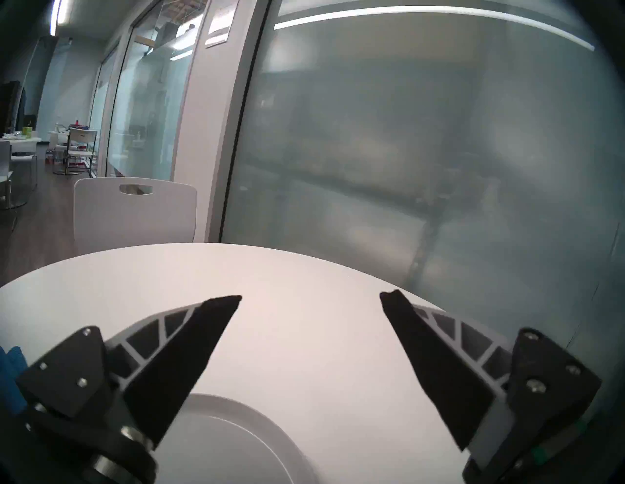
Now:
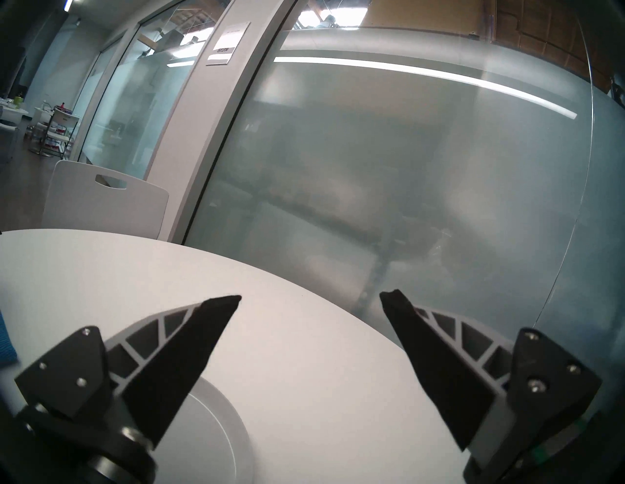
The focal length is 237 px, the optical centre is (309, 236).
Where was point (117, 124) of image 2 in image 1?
[136, 128]
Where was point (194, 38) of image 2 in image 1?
[191, 26]
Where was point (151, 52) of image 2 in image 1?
[151, 50]
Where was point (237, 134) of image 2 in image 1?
[252, 112]
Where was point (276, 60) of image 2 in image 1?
[276, 27]
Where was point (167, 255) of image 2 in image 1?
[203, 254]
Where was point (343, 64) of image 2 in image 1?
[350, 14]
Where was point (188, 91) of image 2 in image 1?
[194, 80]
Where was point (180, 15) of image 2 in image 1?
[172, 8]
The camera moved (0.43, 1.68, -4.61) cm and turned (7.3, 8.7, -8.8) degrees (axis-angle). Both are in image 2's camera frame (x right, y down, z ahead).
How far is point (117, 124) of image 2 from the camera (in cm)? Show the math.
Match in image 1: (136, 128)
Lens distortion: too large to triangulate
Depth by eye ≈ 206.6 cm
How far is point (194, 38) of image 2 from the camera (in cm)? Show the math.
Match in image 1: (191, 26)
Lens distortion: too large to triangulate
Depth by eye ≈ 168.6 cm
